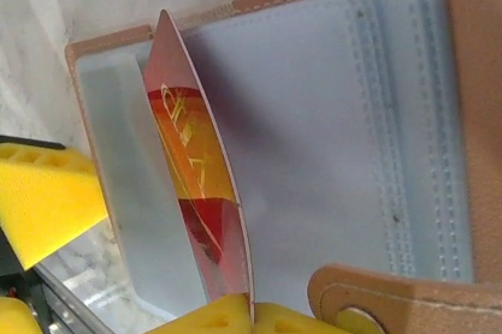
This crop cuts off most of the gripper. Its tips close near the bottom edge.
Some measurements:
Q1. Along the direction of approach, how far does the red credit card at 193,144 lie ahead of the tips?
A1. Only counting the approach direction, the red credit card at 193,144 is forward of the fingertip plane by 0.028 m.

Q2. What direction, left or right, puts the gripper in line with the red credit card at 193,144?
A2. With the gripper as reference, the red credit card at 193,144 sits to the left.

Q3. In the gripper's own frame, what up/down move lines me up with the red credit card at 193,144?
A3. In the gripper frame, the vertical correction needed to align with the red credit card at 193,144 is 0.026 m up.

